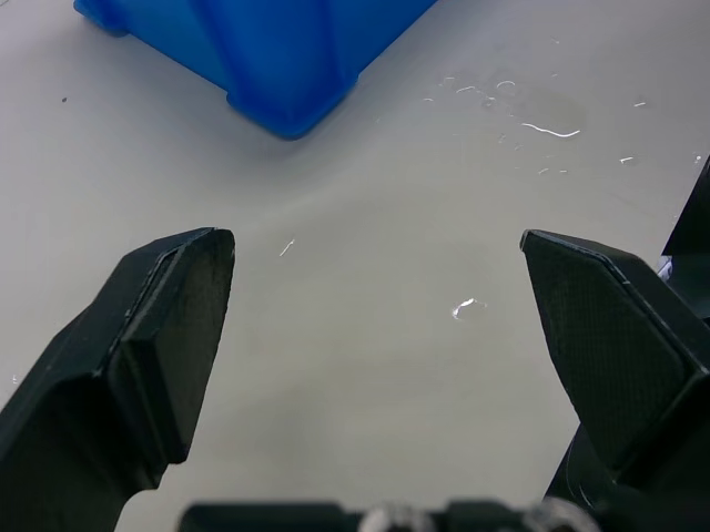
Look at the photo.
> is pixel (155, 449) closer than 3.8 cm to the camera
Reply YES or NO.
NO
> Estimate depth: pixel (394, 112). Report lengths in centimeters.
20.5 cm
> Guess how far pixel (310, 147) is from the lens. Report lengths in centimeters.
20.0 cm
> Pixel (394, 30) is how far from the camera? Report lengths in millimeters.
220 mm
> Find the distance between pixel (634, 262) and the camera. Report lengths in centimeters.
7.0 cm
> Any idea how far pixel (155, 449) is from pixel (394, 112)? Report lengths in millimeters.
179 mm
